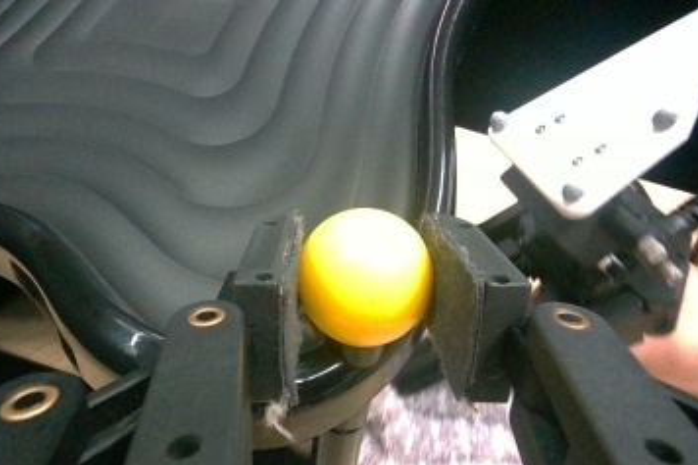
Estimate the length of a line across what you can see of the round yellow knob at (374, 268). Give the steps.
True span ≈ 3.1 cm
Edges: (316, 327), (414, 229)
Span in pixels = sqrt((414 - 316)^2 + (327 - 229)^2) = 139 px
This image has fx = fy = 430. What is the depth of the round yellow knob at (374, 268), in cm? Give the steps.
Depth = focal length * true span / span in pixels = 430 * 3.1 / 139 = 9.6 cm
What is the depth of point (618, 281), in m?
0.146
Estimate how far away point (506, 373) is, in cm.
7.4
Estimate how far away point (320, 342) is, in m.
0.097
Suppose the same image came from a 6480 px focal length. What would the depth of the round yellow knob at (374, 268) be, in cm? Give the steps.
Depth = focal length * true span / span in pixels = 6480 * 3.1 / 139 = 144.5 cm
